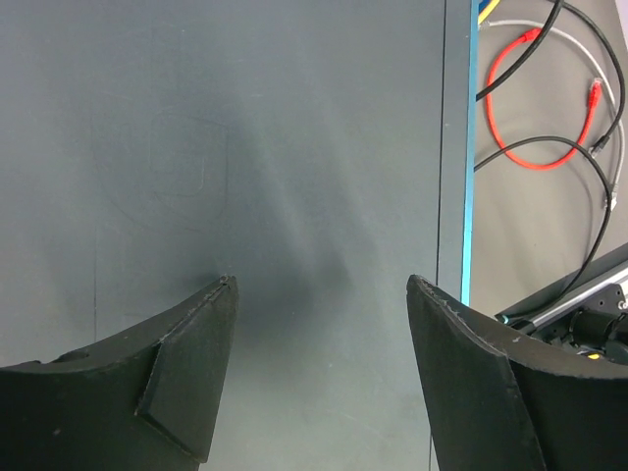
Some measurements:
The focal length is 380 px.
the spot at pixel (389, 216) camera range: 0.180 m
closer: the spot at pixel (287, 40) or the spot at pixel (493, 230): the spot at pixel (287, 40)
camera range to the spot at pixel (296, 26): 0.163 m
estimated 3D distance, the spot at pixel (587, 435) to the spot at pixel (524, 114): 0.620 m
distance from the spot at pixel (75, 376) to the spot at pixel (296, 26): 0.157 m
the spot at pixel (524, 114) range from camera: 0.570 m
